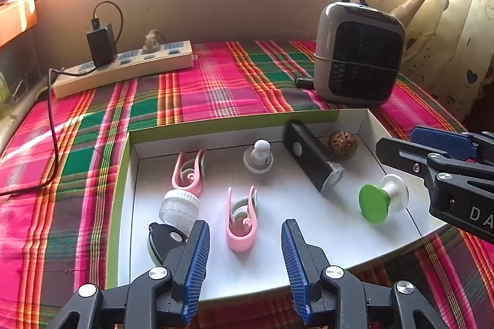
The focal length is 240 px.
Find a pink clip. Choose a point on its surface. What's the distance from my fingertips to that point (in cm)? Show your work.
Where the fingertips would meet: at (244, 227), depth ≈ 13.1 cm
Pink clip: at (241, 226), depth ≈ 16.4 cm
Forward = object depth - fingertip depth = 16.4 - 13.1 = 3.3 cm
Right of the fingertips ≈ -0.2 cm
Down from the fingertips ≈ 0.8 cm
Total distance = √(forward² + right² + down²) = √(3.3² + (-0.2)² + 0.8²) = 3.4 cm
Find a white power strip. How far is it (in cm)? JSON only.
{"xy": [173, 56], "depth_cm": 34.1}
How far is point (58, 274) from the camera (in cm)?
13.4
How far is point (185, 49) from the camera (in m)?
0.36
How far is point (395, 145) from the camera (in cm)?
12.9
